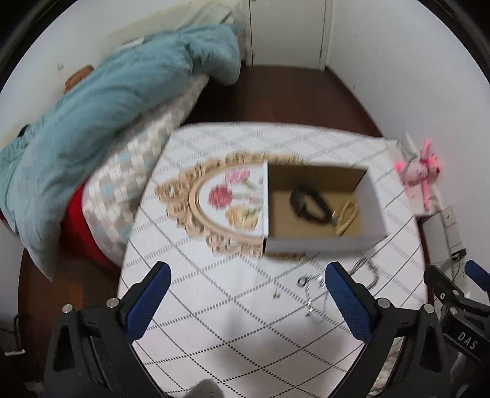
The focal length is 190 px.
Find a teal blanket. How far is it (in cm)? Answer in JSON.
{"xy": [116, 100], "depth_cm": 30.2}
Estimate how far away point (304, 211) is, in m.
0.28
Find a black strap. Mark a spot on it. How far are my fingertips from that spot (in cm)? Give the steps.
Where the fingertips would meet: pixel (246, 257), depth: about 13.1 cm
Black strap: pixel (296, 199), depth: about 28.2 cm
Ahead = object depth - fingertip depth = 28.2 - 13.1 = 15.1 cm
Right of the fingertips: about 7.7 cm
Down from the fingertips: about -4.8 cm
Straight-line distance = sqrt(ahead^2 + right^2 + down^2) = sqrt(15.1^2 + 7.7^2 + (-4.8)^2) = 17.6 cm
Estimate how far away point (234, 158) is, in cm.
37.0
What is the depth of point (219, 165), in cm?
36.2
